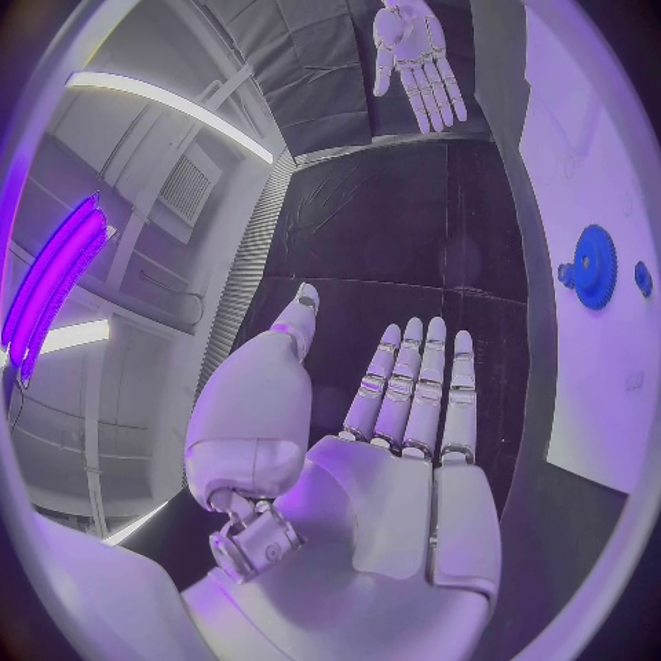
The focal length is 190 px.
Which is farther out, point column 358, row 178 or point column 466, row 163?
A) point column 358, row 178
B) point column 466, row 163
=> A
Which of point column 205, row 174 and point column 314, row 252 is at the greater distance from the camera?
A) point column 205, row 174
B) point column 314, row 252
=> A
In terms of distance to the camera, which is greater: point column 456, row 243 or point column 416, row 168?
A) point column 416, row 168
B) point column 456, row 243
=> A
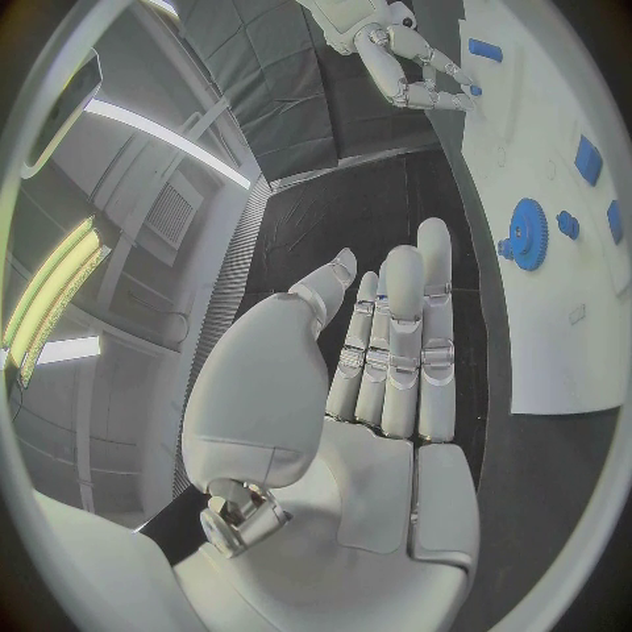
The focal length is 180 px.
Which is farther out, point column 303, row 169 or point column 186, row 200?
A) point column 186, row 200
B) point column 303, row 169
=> A
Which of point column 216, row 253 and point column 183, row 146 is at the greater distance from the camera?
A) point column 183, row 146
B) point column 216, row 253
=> B
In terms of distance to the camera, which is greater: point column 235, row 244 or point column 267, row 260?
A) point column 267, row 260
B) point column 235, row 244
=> B
